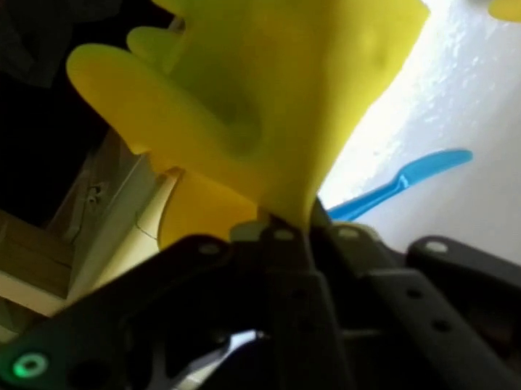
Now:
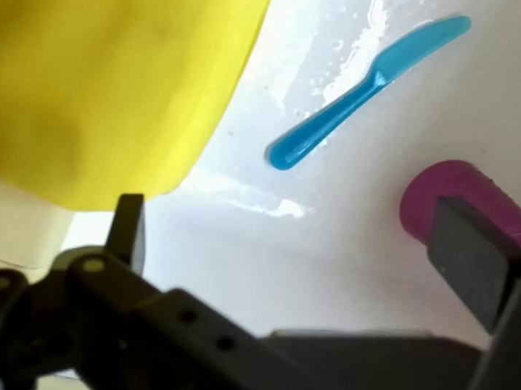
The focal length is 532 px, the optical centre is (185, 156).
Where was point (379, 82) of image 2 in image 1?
[403, 182]
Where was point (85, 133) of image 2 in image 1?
hidden
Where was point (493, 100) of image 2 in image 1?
[481, 213]
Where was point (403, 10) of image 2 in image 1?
[426, 138]
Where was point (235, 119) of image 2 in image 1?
hidden
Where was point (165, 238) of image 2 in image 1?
hidden
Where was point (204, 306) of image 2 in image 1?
on the gripper
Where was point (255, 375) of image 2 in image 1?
on the gripper
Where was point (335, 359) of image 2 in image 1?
on the gripper
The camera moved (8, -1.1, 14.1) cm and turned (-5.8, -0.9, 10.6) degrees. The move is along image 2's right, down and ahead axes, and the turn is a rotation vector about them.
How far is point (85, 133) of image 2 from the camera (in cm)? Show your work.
In image 1: hidden, so can't triangulate
Depth by eye ≈ 17.3 cm
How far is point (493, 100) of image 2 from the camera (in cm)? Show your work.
In image 1: (481, 213)
Lens distortion: small
With the camera's turn undone = (481, 213) rotated by (5.8, 0.9, -10.6) degrees = (492, 103)
Disparity in y = 103 - 100 = 3 px, too small to triangulate
Depth by eye ≈ 41.3 cm
